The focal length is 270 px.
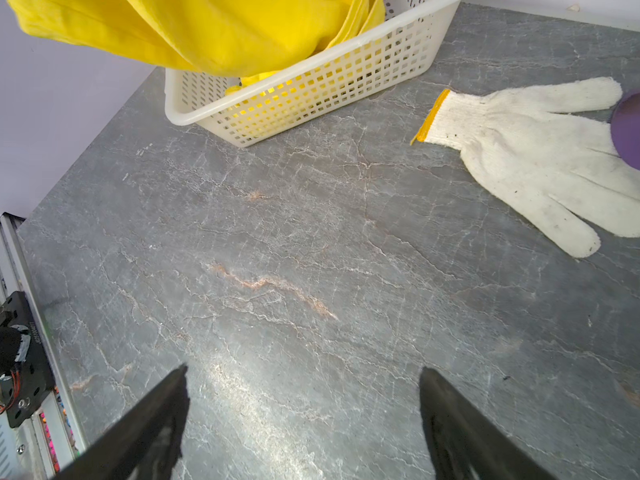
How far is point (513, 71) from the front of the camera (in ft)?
1.023

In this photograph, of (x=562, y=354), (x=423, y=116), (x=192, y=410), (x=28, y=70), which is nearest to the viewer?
(x=562, y=354)

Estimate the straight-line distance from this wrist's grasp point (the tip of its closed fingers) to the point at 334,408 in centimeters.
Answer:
18.5

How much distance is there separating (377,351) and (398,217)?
12.9 cm

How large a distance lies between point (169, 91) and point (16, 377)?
1.399 feet

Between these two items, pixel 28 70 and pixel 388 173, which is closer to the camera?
pixel 388 173

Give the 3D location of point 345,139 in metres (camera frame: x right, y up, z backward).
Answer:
(0.031, 0.119, -0.344)

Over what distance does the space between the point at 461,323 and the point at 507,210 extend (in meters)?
0.109

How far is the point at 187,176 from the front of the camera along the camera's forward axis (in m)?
0.403

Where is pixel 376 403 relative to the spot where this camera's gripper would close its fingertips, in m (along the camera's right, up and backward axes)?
(0.056, -0.086, -0.150)

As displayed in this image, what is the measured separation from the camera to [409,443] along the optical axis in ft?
0.761

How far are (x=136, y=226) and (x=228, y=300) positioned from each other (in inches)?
8.48

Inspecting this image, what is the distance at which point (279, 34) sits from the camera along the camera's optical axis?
0.843ft

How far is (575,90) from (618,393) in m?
0.249

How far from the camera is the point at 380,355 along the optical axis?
25.7 cm

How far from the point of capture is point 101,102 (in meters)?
0.529

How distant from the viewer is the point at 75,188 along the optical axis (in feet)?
1.569

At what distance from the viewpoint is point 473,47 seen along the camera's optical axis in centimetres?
33.5

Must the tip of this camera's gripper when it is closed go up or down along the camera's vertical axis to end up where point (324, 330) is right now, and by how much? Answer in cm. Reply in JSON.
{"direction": "down", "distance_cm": 3.6}

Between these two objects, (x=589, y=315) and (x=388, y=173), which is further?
(x=388, y=173)

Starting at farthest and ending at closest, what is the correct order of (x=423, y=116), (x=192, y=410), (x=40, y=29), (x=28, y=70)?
(x=28, y=70)
(x=423, y=116)
(x=192, y=410)
(x=40, y=29)

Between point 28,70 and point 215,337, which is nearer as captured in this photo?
point 215,337

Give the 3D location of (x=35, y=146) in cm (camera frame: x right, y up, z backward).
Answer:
(-57.5, 17.7, -49.4)

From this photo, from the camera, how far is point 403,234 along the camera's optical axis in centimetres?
28.7

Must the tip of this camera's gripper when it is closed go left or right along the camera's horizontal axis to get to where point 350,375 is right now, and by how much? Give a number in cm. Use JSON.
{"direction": "right", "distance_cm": 3.4}

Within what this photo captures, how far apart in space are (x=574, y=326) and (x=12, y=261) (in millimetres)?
817

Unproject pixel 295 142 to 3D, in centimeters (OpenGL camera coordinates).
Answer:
(-3.5, 12.5, -36.4)
